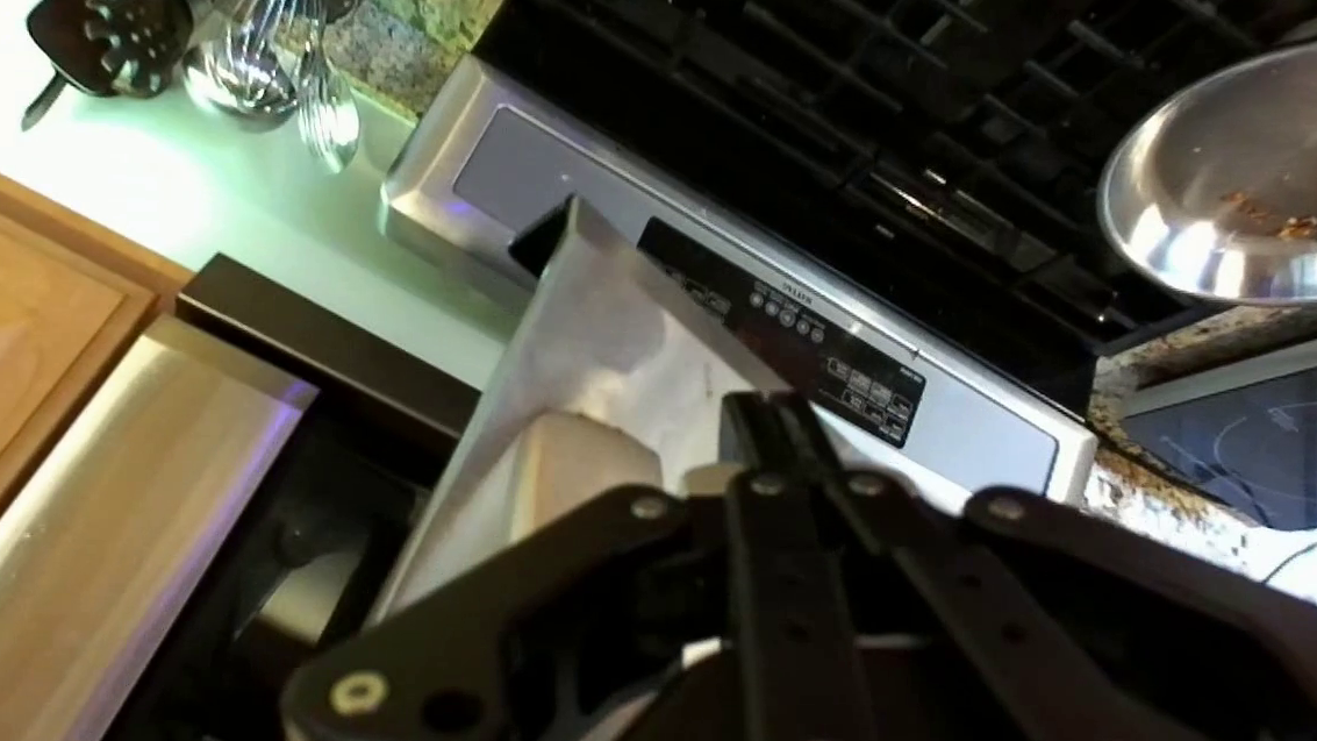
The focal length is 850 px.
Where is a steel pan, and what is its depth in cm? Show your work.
Location: (1215, 209)
Edges: (1225, 69), (1225, 301)
Span in pixels = 301 - 69 = 232 px
Physical span ~ 19.1 cm
Depth = focal length * physical span / span in pixels = 850 * 19.1 / 232 = 70.0 cm
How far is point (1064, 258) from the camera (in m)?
0.885
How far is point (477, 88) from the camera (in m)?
0.790
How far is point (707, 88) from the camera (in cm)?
86.2
